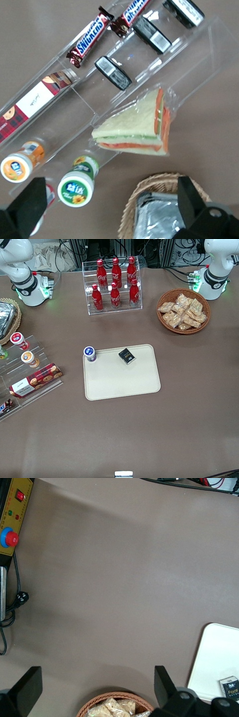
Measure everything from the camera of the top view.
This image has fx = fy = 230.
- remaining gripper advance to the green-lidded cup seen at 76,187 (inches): 7.4
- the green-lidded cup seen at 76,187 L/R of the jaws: left
